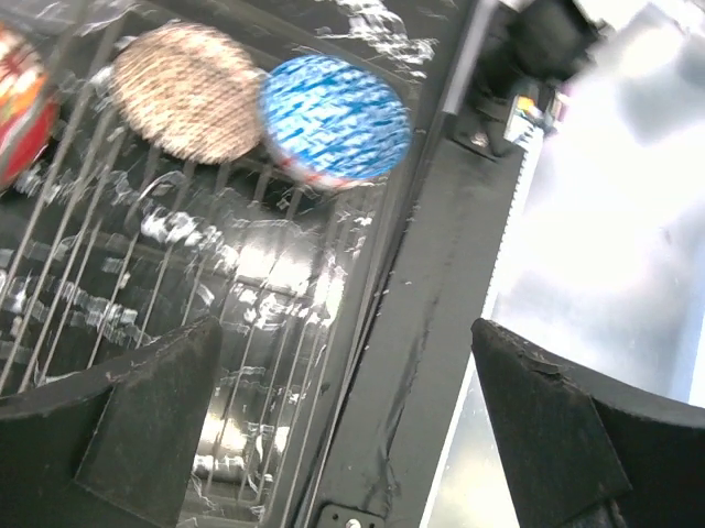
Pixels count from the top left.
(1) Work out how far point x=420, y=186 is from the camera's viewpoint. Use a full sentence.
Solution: Measured from the camera, point x=420, y=186 is 0.484 meters away.
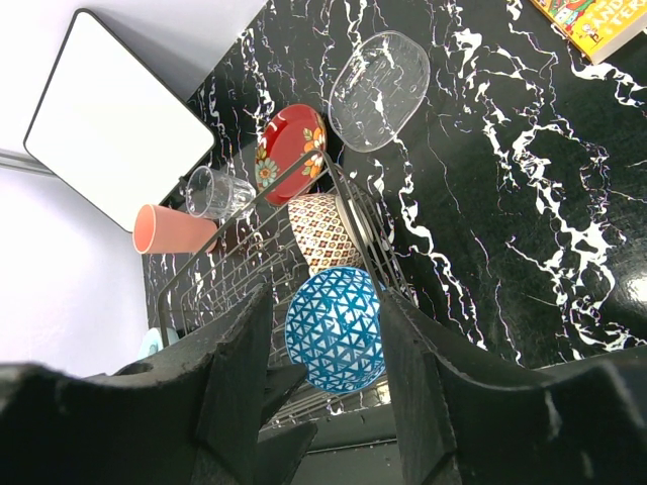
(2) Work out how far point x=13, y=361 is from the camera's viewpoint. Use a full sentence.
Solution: Measured from the camera, point x=13, y=361 is 0.757 meters away.
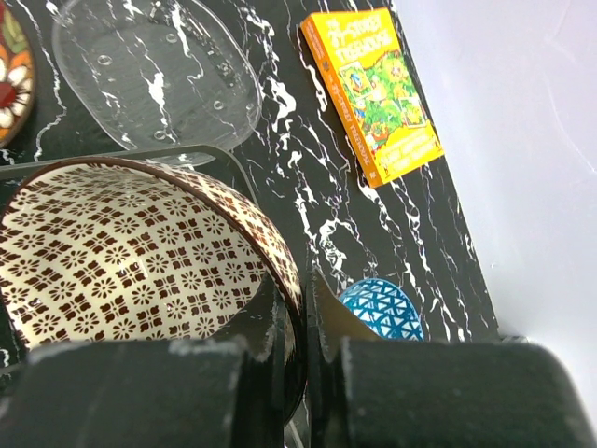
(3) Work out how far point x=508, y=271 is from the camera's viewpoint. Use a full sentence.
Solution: Measured from the camera, point x=508, y=271 is 0.546 meters away.
